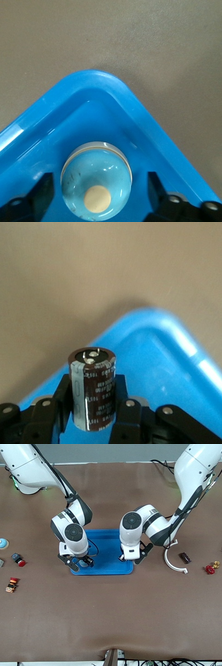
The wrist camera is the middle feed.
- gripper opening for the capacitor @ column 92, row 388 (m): 0.026
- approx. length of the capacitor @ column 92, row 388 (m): 0.052
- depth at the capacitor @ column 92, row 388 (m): 0.125
